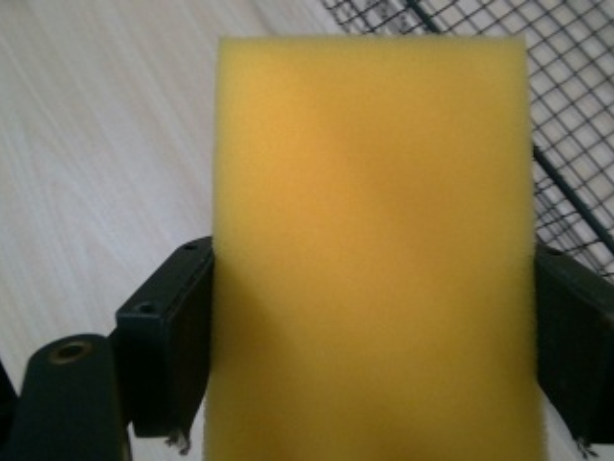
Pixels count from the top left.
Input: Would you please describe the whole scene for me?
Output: A yellow, rectangular foam block is held between two black gripper fingers. Behind it is a pale surface with a light wood-like grain, and a dark wire mesh is visible at the upper right.
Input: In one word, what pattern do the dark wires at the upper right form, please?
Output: Grid
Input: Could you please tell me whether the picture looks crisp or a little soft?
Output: A little soft
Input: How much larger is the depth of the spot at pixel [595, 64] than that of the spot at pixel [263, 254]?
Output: Close to 14.3 centimetres.
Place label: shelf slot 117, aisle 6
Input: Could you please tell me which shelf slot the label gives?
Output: Slot 117
